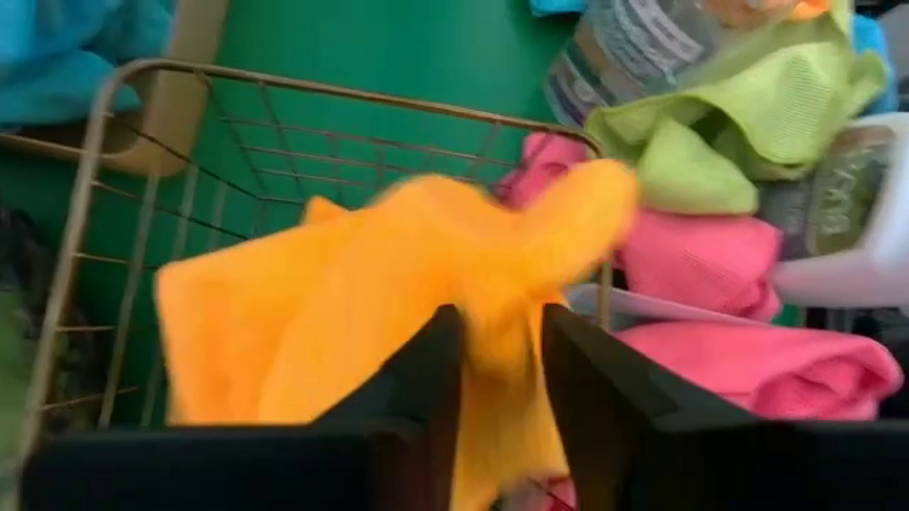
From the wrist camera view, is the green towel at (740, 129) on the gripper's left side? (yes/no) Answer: No
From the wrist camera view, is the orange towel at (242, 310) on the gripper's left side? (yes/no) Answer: Yes
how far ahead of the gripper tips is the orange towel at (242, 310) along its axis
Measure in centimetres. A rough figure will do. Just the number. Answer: 9
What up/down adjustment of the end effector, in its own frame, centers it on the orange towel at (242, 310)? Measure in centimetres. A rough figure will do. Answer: down by 4
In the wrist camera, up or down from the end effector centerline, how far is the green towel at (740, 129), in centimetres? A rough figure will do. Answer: up by 3
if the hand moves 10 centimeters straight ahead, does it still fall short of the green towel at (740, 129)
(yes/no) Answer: Yes
